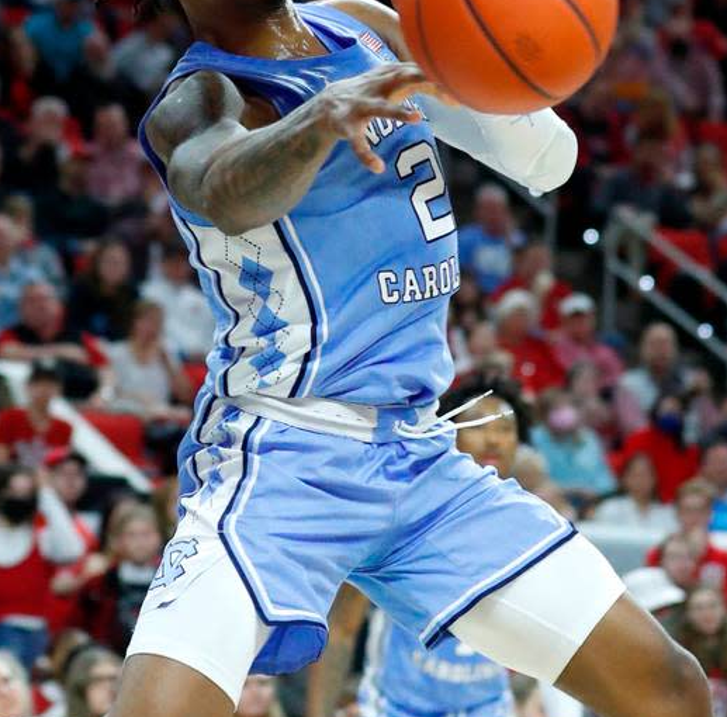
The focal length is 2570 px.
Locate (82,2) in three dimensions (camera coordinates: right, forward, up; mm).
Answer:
(-1696, 15589, 2146)

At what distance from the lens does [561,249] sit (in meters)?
16.4

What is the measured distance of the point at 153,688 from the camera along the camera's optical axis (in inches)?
159

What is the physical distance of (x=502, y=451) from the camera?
716cm

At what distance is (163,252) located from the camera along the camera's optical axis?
1356 cm

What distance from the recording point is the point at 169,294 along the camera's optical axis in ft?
43.6

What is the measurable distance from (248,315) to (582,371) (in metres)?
9.09

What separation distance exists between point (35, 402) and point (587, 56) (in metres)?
7.33

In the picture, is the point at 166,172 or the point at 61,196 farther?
the point at 61,196

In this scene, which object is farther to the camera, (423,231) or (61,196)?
(61,196)

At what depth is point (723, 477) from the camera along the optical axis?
1272 cm

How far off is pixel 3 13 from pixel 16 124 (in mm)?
1270

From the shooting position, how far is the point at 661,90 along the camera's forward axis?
674 inches

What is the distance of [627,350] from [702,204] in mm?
1278

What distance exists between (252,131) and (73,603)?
20.1 feet

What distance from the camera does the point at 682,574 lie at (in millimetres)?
10801

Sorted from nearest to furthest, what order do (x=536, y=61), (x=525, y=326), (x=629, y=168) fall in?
(x=536, y=61) → (x=525, y=326) → (x=629, y=168)

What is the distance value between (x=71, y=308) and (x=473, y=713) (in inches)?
244

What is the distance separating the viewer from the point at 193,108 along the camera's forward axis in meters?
4.11

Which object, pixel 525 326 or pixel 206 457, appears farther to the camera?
pixel 525 326

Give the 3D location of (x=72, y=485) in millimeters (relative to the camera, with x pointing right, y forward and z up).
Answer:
(-1187, 10445, -518)

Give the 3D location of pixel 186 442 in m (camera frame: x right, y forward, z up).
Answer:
(-0.32, 4.57, -0.15)

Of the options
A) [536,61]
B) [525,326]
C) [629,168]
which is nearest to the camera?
[536,61]
